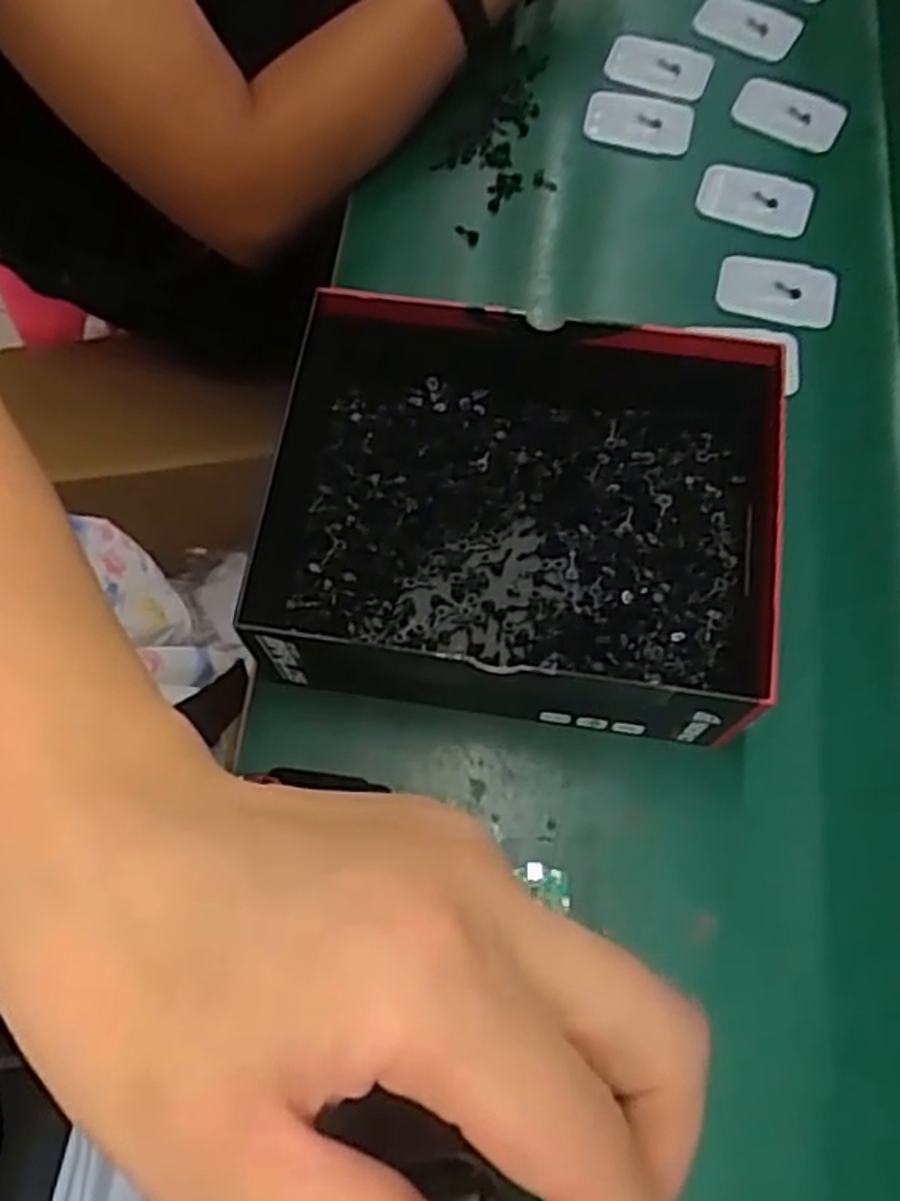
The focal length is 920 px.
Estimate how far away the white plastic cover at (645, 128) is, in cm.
62.9
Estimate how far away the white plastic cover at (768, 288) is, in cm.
57.4
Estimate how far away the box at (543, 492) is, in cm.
47.6
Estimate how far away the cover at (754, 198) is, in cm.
60.2
